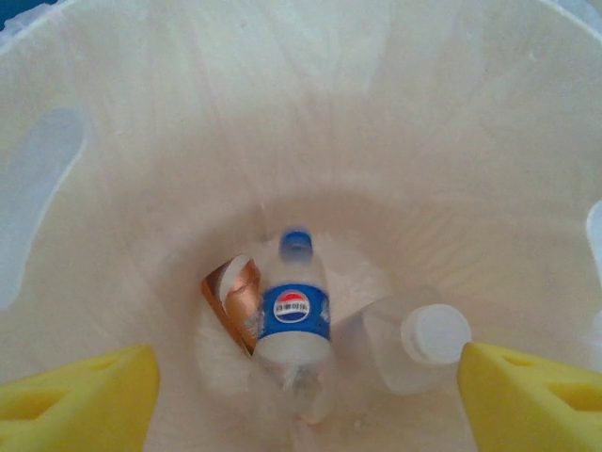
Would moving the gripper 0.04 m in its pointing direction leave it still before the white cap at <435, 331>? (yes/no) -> yes
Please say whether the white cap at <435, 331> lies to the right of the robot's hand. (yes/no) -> yes
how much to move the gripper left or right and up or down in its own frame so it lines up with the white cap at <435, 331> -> 0.067 m right, 0.059 m down
